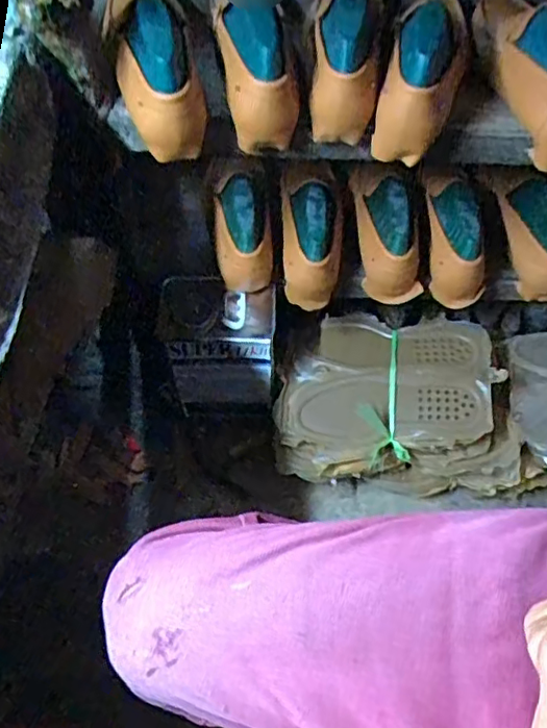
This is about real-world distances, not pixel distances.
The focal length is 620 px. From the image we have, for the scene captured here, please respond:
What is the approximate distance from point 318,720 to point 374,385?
1.896 feet

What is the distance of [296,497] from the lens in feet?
3.059

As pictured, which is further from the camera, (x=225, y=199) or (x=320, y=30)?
(x=225, y=199)

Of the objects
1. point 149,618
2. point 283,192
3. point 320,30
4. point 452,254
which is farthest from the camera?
point 283,192

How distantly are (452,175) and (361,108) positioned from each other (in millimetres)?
252

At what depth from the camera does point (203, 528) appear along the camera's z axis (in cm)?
46.9

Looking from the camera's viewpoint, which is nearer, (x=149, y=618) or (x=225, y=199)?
(x=149, y=618)

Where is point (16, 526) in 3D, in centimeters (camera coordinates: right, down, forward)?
(-36.1, 22.8, 87.8)

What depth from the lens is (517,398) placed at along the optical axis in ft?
2.967

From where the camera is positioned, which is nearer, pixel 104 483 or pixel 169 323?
pixel 169 323

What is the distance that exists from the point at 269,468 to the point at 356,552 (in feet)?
1.765

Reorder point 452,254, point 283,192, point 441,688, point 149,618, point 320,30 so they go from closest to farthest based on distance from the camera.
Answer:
point 441,688 < point 149,618 < point 320,30 < point 452,254 < point 283,192

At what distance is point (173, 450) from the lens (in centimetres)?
95.6

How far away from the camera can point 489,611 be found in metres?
0.369

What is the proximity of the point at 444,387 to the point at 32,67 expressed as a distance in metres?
0.634

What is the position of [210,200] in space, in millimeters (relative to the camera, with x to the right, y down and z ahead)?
(-90, -236, 896)

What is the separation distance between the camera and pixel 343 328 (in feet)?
3.159

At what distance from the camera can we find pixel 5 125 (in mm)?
536

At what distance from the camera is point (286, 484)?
93.1cm

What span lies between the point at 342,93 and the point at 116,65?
9.64 inches

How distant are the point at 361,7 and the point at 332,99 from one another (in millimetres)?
94

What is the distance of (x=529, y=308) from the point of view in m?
0.922

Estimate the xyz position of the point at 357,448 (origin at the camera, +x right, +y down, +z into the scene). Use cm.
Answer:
(11.9, 11.9, 86.8)
